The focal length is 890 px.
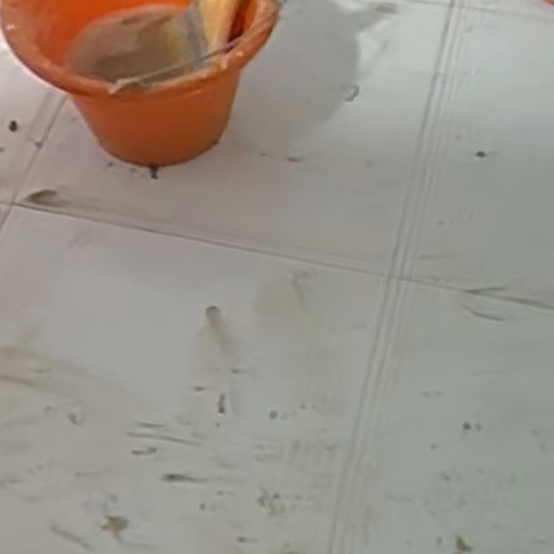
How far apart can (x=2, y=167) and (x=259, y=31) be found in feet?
1.094

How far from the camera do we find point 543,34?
3.511 ft

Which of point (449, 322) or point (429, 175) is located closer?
point (449, 322)

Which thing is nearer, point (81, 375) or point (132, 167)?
point (81, 375)

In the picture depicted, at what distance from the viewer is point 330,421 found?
0.800 metres

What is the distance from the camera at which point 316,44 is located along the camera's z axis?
107.4 cm

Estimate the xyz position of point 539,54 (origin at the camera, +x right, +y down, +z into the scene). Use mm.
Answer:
(308, -260, 1054)

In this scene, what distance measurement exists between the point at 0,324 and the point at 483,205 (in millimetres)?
501

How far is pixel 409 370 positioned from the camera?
830mm

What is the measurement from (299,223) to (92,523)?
362 mm

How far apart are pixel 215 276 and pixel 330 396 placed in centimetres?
17.4

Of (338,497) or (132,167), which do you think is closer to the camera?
(338,497)

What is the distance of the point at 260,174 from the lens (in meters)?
0.959

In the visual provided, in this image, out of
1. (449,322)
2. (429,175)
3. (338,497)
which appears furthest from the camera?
(429,175)

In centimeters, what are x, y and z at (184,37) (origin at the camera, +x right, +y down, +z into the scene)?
(-9.7, -25.2, 95.7)

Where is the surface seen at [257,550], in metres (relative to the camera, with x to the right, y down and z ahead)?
(-0.016, 0.229, 0.740)

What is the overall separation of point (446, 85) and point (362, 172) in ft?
0.506

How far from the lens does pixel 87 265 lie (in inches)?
35.41

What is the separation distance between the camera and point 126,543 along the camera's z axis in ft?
2.445

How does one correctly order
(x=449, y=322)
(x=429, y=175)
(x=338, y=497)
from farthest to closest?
(x=429, y=175)
(x=449, y=322)
(x=338, y=497)

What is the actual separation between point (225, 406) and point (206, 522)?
0.108 m

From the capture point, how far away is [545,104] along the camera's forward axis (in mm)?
1020

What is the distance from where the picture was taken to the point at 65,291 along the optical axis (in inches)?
34.62
